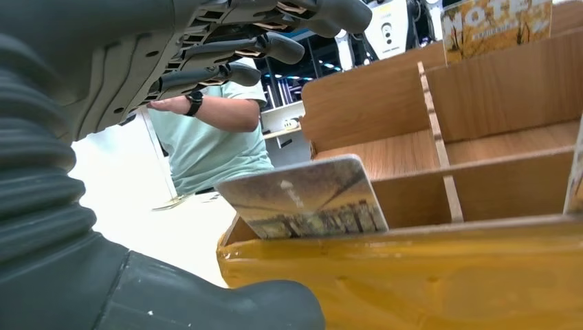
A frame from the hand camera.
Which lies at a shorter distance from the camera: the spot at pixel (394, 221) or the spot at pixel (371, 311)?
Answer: The spot at pixel (371, 311) is closer.
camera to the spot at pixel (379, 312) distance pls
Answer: 4.1 inches from the camera.
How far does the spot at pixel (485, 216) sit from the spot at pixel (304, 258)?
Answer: ~2.9 inches
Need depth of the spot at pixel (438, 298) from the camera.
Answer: 3.7 inches from the camera.
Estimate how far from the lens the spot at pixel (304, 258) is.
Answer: The depth is 4.4 inches.
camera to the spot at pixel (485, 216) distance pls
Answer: Looks like 4.6 inches.
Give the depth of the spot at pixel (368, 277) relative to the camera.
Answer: Roughly 4.0 inches from the viewpoint.
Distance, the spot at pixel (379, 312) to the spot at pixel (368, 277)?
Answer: The distance is about 0.5 inches.
